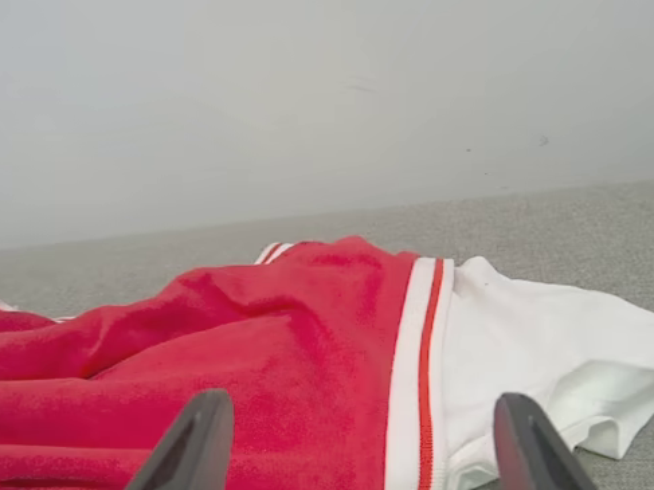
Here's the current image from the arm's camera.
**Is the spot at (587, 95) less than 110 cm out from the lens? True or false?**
True.

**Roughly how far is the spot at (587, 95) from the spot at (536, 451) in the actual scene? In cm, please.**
54.4 cm.

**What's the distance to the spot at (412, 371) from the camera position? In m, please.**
0.223 m.

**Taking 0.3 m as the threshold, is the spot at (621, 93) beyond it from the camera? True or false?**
True.

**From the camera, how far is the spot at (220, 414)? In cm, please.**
10.0 cm.

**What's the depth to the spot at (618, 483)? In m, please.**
0.191 m.

